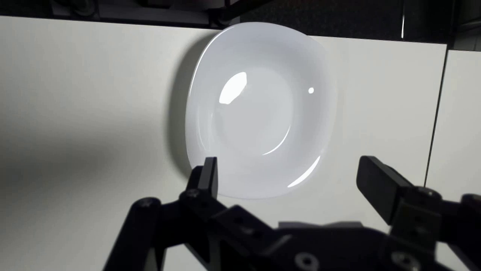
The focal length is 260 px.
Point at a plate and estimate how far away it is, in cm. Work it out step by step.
Location: (255, 109)
Edge pixels: (244, 198), (276, 24)
Span in pixels = sqrt((276 - 244)^2 + (198 - 24)^2) = 177 px
True span: about 21.9 cm
Depth = focal length * true span / span in pixels = 260 * 21.9 / 177 = 32.2 cm
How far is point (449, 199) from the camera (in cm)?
61.2
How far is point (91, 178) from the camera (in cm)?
28.2
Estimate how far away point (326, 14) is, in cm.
130.8
